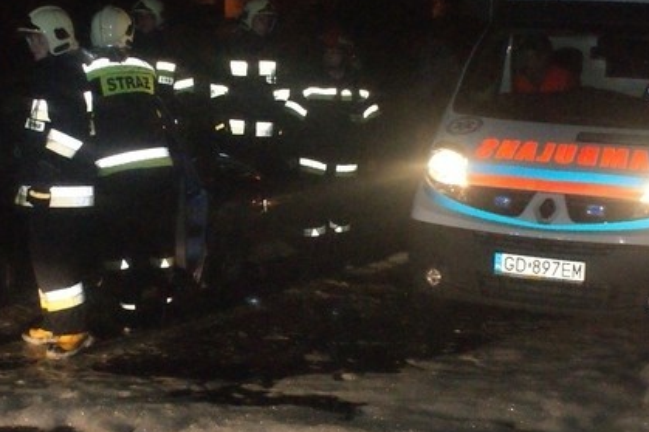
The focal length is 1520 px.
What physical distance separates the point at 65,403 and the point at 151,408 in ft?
1.35

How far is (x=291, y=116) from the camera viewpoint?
12057 mm

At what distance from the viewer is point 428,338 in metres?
9.15

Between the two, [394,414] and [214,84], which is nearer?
[394,414]

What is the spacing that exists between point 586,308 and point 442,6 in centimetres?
758

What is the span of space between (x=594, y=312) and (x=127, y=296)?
2623 millimetres

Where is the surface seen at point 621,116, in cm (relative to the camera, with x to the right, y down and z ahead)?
(174, -58, 898)

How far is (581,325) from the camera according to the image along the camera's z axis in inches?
376

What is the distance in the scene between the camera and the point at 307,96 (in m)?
12.7

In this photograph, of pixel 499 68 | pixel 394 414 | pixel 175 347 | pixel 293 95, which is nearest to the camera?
pixel 394 414

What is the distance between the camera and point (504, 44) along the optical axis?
9.81m

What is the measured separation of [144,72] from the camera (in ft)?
27.3

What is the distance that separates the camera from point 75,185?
8.11 meters

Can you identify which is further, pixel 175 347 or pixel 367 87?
pixel 367 87

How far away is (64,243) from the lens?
8147mm

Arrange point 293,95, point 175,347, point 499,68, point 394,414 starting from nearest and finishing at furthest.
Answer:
point 394,414
point 175,347
point 499,68
point 293,95

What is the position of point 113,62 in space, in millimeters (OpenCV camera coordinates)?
(-1151, -838, 8254)

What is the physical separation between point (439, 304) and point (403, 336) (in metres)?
1.02

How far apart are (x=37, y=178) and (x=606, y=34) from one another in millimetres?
3639

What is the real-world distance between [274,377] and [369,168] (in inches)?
212

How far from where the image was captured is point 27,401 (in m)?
7.21

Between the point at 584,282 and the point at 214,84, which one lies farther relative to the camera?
the point at 214,84

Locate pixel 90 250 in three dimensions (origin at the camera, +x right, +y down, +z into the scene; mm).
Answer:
(-1282, 187, 8309)
